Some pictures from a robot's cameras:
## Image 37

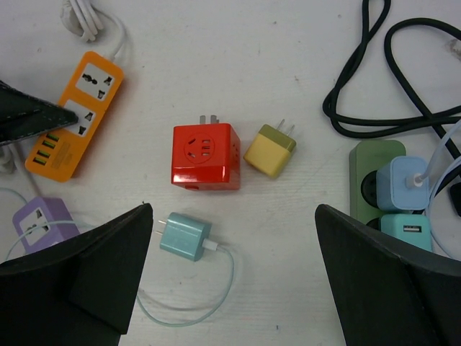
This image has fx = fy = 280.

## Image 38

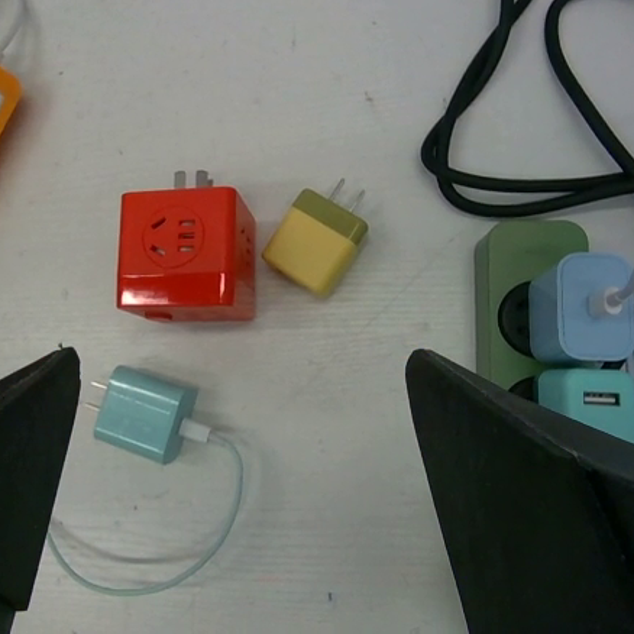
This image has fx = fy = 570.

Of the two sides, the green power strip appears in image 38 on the right.
